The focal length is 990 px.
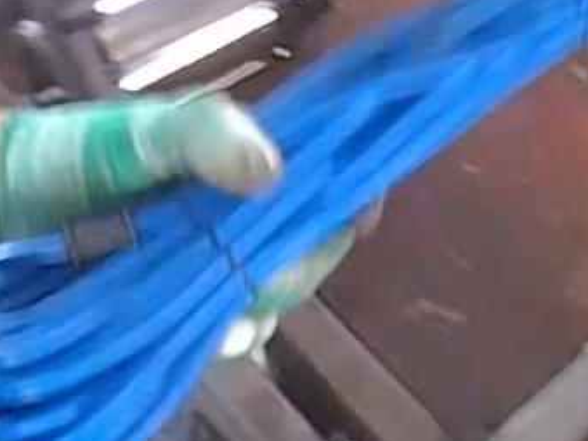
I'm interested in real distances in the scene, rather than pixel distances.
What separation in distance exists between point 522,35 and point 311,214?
0.357 ft

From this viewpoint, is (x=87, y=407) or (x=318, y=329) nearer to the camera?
(x=87, y=407)

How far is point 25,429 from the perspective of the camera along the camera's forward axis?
0.319 metres

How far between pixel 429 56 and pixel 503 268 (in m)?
0.390

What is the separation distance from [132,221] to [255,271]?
4.6 cm

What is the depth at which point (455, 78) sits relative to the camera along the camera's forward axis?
362mm

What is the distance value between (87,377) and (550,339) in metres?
0.436

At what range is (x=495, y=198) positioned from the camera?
762mm

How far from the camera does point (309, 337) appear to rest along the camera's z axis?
675 millimetres

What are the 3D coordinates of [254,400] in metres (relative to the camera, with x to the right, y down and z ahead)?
(-0.026, 0.118, 0.659)

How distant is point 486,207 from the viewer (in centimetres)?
75.8

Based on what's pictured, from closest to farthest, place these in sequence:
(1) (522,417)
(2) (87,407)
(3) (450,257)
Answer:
(2) (87,407), (1) (522,417), (3) (450,257)

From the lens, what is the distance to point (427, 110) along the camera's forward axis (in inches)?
14.21

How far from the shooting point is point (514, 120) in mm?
810

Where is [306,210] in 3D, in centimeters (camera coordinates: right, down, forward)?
(0.4, -0.4, 35.3)

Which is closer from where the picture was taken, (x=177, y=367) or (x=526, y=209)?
(x=177, y=367)

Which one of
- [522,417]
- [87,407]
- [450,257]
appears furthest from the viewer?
[450,257]

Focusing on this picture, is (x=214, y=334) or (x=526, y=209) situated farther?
(x=526, y=209)

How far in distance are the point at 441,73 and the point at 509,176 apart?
0.435m

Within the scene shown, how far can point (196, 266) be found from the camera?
33.7 centimetres

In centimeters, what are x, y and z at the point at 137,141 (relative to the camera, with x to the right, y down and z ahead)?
(-5.5, -2.8, 34.6)

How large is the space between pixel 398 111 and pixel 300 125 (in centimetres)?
3.6

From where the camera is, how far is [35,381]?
0.320 meters
